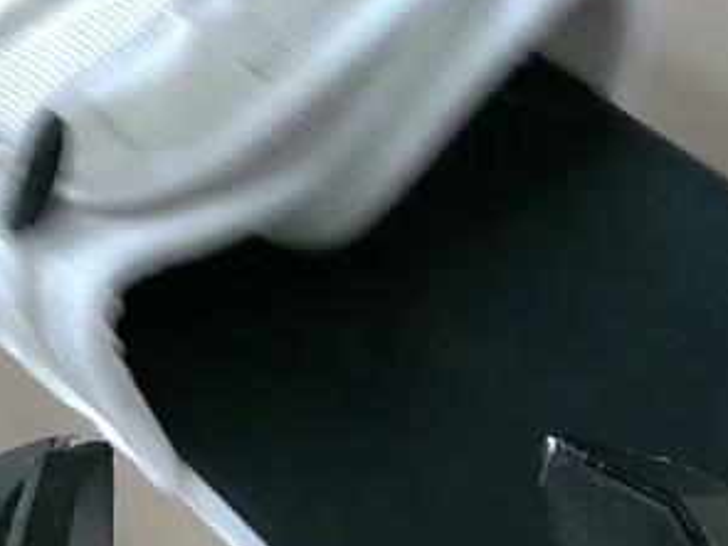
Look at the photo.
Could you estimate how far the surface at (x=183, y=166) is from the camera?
14.1 cm
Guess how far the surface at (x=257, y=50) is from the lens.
15.0 cm
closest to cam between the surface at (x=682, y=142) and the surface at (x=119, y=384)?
The surface at (x=119, y=384)
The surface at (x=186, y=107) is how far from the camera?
14.5 cm
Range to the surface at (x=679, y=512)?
7.7 cm
